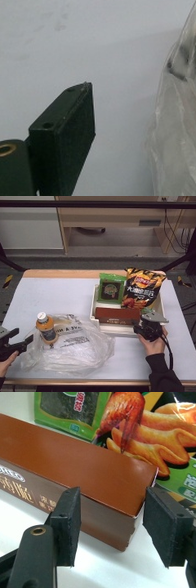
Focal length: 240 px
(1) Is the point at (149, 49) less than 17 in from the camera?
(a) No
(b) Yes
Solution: (b)
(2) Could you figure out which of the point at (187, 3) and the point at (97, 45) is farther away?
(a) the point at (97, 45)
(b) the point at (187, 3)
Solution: (b)
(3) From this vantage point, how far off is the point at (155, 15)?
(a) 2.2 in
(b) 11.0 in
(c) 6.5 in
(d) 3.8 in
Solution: (b)
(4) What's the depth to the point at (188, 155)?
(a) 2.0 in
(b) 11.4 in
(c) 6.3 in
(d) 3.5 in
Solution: (c)
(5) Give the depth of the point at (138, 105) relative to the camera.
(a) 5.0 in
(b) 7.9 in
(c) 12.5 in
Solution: (b)
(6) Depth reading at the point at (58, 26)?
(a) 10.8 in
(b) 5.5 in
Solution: (a)
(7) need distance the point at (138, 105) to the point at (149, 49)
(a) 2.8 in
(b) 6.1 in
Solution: (a)
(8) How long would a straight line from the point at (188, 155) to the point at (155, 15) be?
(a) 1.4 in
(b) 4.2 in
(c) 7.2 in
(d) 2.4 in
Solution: (c)
